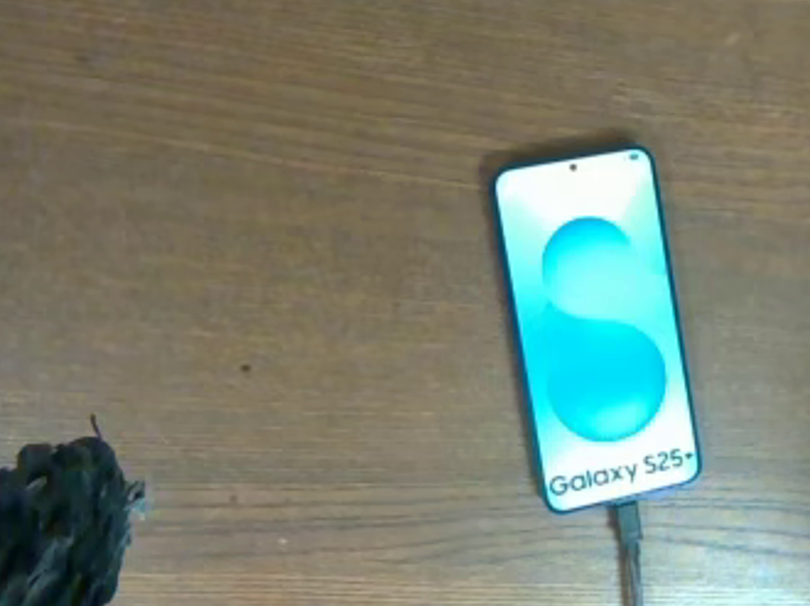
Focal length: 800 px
[request] Please work out how wide the phone is. Use millimetres.
[reply] 75 mm
[request] Find the distance between the phone and the camera. Use millimetres.
[reply] 359 mm
[request] Tell me how long the phone is, end to end. Use millimetres.
[reply] 157 mm
